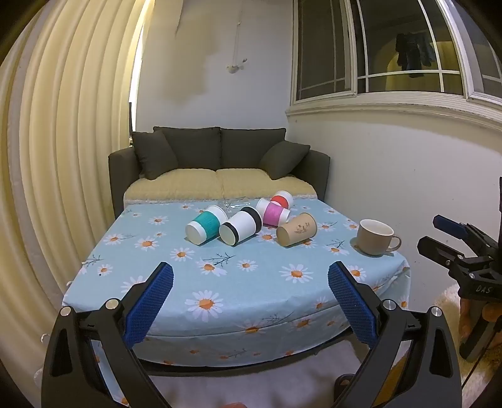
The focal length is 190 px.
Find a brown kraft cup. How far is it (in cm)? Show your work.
Location: (296, 234)
Edge pixels: (277, 240), (315, 220)
Span in the image = sqrt((315 - 277)^2 + (240 - 220)^2) = 43 px
True span: about 10.7 cm
Depth = focal length * true span / span in the image = 190 * 10.7 / 43 = 47.3 cm
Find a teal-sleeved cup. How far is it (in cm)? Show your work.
Location: (205, 229)
Edge pixels: (189, 241), (224, 212)
Span in the image = sqrt((224 - 189)^2 + (241 - 212)^2) = 45 px
True span: about 11.2 cm
Depth = focal length * true span / span in the image = 190 * 11.2 / 45 = 47.3 cm
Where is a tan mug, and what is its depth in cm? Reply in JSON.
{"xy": [375, 240], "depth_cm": 39.6}
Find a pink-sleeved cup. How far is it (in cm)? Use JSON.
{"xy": [272, 213], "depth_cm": 53.4}
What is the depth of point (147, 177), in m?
1.048
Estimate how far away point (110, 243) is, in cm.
39.1
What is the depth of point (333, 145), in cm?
110.3
